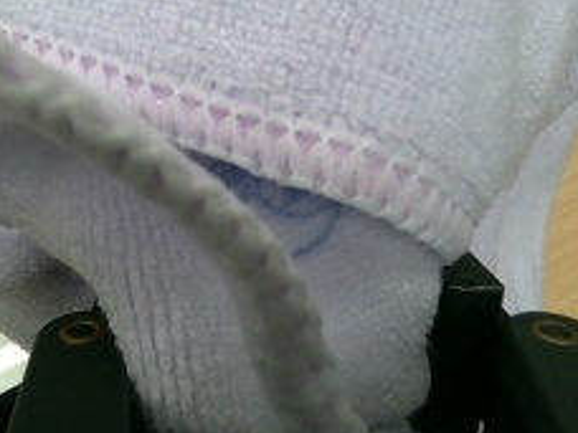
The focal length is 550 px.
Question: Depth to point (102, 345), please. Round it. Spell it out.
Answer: Three inches.

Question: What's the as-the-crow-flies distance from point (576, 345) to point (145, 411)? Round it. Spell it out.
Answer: Two inches.

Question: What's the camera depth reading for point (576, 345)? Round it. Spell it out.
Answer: Three inches.

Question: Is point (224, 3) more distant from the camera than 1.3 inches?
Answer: Yes.

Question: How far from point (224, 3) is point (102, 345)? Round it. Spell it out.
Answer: Two inches.

